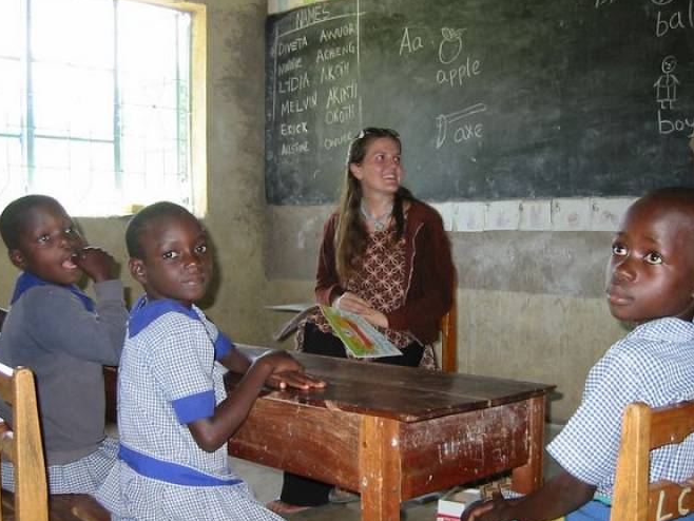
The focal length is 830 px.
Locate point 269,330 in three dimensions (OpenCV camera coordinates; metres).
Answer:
(-0.61, 0.55, 6.53)

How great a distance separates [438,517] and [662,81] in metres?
2.46

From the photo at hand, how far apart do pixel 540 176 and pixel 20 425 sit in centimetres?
368

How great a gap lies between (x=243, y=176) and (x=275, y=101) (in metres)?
0.63

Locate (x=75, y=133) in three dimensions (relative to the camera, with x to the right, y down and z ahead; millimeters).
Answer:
(-1839, -860, 5683)

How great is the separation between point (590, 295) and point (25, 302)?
3.19m

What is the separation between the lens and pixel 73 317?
1987mm

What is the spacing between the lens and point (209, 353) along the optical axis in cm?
168

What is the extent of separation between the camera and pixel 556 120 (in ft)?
15.0

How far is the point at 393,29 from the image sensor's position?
5493 millimetres

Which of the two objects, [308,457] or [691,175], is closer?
[308,457]

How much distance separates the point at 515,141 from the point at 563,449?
3.70 meters

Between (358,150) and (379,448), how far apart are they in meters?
1.87

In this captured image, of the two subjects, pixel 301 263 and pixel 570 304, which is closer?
pixel 570 304

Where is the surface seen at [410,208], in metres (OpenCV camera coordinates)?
(0.24, -0.20, 3.18)

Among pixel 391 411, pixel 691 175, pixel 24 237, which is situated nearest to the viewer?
pixel 391 411

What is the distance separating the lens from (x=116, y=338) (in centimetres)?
206

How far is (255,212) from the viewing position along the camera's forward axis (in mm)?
6495

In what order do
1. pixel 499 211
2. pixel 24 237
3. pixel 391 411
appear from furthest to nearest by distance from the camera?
pixel 499 211, pixel 24 237, pixel 391 411

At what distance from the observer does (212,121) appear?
20.5 feet

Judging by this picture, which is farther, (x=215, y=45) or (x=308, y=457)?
(x=215, y=45)

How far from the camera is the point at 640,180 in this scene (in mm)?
4217

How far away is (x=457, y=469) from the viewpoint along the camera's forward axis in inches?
64.7
